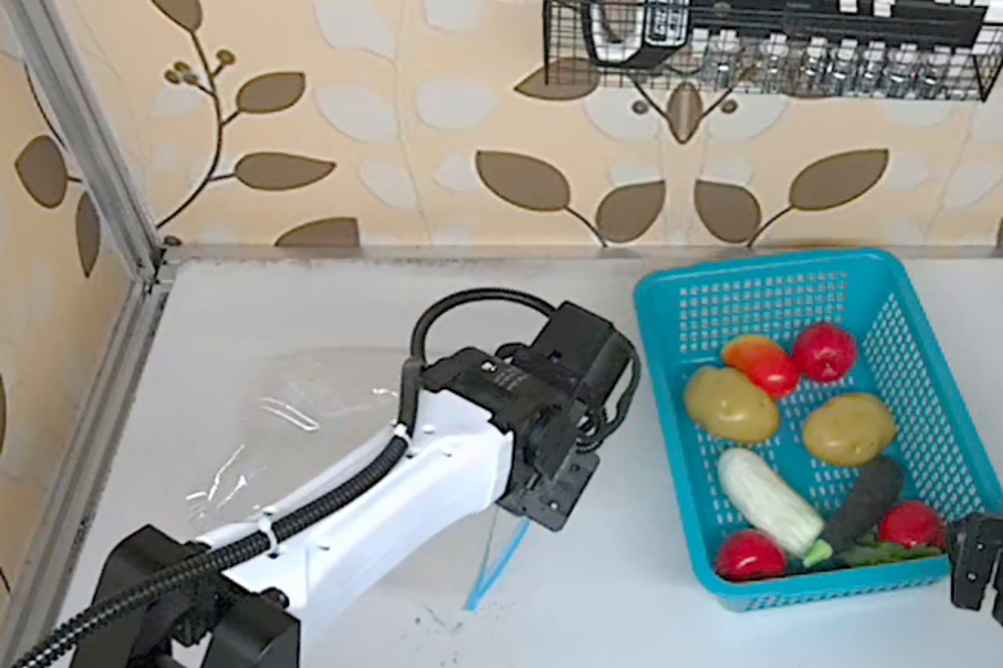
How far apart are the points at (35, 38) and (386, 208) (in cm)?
36.2
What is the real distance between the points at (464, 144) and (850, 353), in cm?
44.5
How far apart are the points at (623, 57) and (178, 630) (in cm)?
56.1
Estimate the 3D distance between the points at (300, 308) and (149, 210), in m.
0.21
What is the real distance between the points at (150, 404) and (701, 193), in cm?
60.3
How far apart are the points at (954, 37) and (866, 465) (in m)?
0.38
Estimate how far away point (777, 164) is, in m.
1.17
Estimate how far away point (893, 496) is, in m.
1.00
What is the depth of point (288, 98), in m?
1.11
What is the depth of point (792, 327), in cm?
111.8
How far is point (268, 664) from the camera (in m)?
0.47
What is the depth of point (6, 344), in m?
1.01
